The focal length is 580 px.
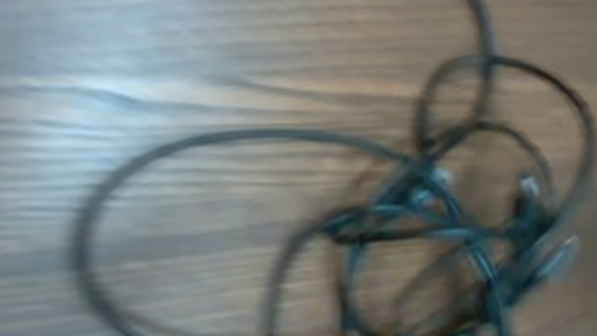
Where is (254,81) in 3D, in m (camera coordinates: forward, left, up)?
(0.284, 0.021, 0.042)

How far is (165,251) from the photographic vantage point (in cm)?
26.7

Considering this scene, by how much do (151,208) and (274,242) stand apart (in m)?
0.065

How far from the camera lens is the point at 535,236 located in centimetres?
38.3

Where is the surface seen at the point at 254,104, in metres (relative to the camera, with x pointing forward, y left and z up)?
(0.284, 0.021, 0.031)

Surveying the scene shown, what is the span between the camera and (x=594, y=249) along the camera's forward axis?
16.28 inches

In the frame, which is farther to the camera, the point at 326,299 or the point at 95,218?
the point at 326,299

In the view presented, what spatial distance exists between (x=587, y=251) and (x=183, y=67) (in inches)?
12.37

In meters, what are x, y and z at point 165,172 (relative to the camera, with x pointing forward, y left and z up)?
(0.265, 0.061, -0.002)

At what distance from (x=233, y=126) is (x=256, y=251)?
6.3 cm

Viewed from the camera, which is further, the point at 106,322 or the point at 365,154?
the point at 365,154

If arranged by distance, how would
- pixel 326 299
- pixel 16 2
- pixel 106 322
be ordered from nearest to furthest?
1. pixel 16 2
2. pixel 106 322
3. pixel 326 299

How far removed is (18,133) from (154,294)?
0.298ft

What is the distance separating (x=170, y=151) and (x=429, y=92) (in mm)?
155

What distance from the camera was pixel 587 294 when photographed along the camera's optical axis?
413 mm

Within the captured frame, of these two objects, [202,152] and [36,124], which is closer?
[36,124]

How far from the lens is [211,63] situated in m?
0.273

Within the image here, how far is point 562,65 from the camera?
38.7 cm

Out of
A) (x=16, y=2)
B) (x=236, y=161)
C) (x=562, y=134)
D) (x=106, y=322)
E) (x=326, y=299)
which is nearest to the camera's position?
(x=16, y=2)

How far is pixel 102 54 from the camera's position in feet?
0.820

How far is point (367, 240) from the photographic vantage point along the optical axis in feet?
1.043

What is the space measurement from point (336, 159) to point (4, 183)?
0.517 ft

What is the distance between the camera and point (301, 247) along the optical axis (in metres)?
0.300
